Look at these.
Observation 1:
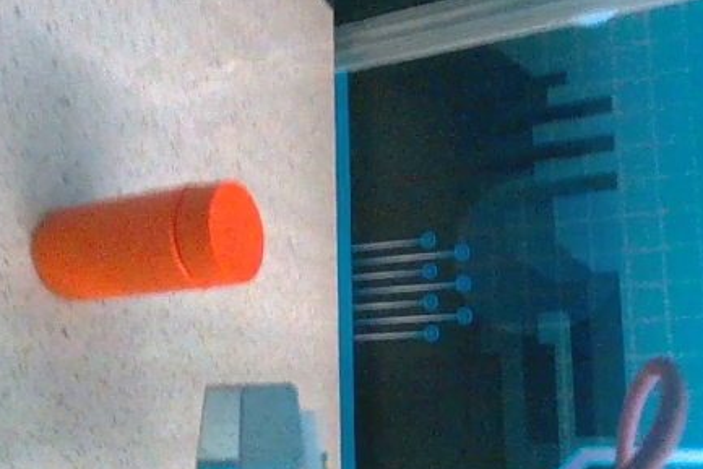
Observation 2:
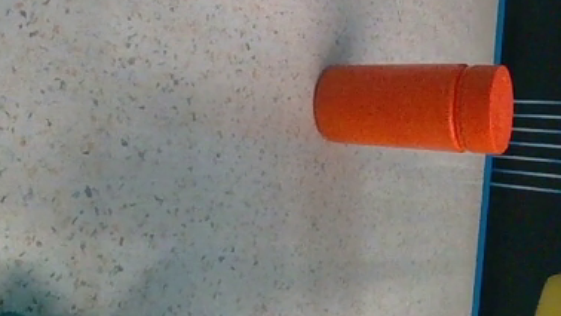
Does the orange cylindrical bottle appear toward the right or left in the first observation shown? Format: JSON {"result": "left"}
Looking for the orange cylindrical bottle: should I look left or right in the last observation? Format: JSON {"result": "right"}
